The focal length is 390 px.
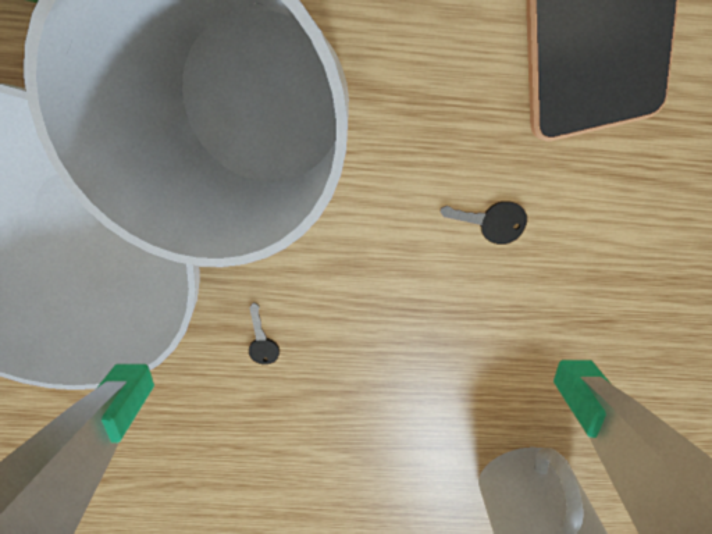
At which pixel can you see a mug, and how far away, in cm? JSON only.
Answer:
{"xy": [191, 120], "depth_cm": 20.7}

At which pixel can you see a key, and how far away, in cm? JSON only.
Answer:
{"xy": [494, 221], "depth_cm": 23.5}

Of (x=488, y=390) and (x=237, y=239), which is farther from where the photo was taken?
(x=488, y=390)

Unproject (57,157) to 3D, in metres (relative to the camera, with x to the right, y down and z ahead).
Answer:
(-0.088, -0.032, 0.115)

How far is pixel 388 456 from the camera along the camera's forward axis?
333mm

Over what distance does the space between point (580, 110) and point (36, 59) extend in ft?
0.744

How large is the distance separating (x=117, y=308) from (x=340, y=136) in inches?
8.22

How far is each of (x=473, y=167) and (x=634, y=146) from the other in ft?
0.297

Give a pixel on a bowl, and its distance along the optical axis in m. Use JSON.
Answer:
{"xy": [74, 276], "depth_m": 0.246}

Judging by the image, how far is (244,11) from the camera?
0.185 meters

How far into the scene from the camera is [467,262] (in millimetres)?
251

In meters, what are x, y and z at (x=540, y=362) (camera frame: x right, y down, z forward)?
(0.137, 0.071, 0.288)

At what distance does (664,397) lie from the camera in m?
0.306

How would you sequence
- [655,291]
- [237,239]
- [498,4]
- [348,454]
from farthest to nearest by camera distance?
[348,454]
[655,291]
[498,4]
[237,239]

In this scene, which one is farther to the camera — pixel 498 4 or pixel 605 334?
pixel 605 334

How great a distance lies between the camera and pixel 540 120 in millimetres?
205

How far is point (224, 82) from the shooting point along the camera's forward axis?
0.653 feet

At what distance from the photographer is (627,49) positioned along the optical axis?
19.1 centimetres

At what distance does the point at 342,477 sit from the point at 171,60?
0.334 meters

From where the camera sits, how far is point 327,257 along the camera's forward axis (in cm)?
24.8
